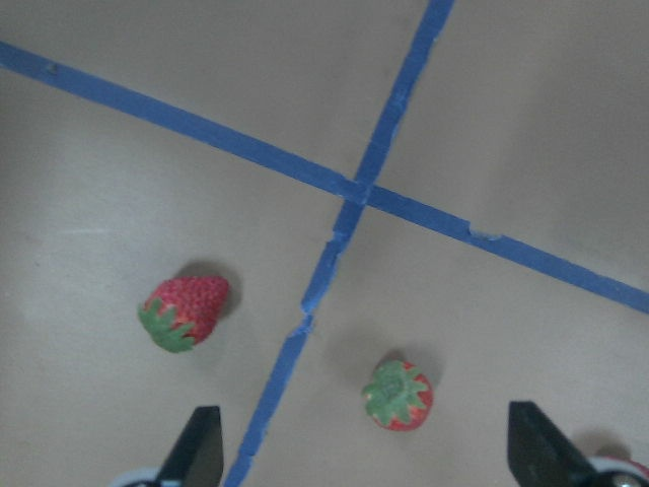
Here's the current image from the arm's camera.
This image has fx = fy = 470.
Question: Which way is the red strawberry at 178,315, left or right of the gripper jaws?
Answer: left

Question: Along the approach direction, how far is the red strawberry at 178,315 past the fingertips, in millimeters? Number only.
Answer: 34

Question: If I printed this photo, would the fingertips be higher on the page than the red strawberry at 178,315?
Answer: no

